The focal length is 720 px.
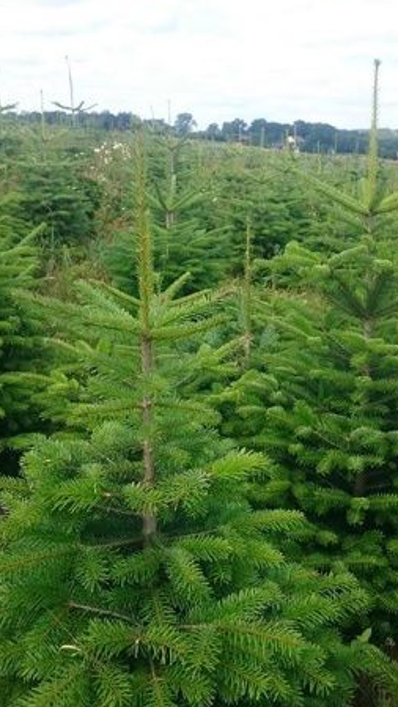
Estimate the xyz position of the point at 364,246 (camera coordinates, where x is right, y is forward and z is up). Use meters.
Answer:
(0.96, 4.15, 0.62)

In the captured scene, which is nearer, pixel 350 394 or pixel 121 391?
pixel 121 391

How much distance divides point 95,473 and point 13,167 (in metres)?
11.4

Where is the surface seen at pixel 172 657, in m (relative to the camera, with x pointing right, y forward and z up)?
(-0.09, 2.29, -0.98)

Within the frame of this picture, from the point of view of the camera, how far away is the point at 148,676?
7.84 feet

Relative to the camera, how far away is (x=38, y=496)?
2668 mm

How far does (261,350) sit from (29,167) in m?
8.36

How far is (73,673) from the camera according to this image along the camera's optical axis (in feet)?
7.53

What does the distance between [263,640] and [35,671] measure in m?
0.76

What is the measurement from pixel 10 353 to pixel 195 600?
3.23 meters

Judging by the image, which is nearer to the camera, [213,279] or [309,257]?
[309,257]

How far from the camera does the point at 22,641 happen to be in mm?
2483

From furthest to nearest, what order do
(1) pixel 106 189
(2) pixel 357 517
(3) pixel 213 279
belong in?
(1) pixel 106 189
(3) pixel 213 279
(2) pixel 357 517

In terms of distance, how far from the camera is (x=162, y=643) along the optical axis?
7.52 feet

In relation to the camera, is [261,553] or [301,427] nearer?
[261,553]

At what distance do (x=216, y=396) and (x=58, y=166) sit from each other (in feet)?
29.3

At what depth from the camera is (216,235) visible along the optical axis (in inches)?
358

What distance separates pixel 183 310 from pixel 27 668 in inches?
51.7

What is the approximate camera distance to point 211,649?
229 centimetres

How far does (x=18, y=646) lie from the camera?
8.13 ft

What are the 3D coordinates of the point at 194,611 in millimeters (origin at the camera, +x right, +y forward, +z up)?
(-16, 2435, -884)

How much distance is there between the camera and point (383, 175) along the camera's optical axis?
7.52 m

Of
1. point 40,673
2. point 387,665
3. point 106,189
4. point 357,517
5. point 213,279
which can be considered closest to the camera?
point 40,673
